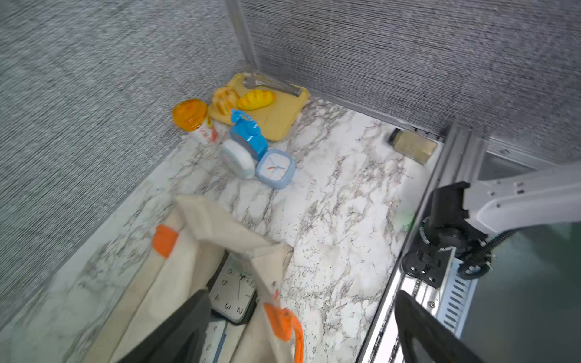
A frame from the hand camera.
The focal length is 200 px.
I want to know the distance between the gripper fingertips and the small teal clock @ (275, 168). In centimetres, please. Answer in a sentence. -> The distance from the fingertips to the small teal clock @ (275, 168) is 44.6 centimetres.
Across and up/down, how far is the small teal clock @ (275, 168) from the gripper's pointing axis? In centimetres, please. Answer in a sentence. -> It's 5.6 centimetres left and 11.4 centimetres down in the gripper's frame.
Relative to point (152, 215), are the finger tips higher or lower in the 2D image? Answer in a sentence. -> The finger tips are lower in the 2D image.
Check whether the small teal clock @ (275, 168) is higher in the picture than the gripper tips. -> Yes.
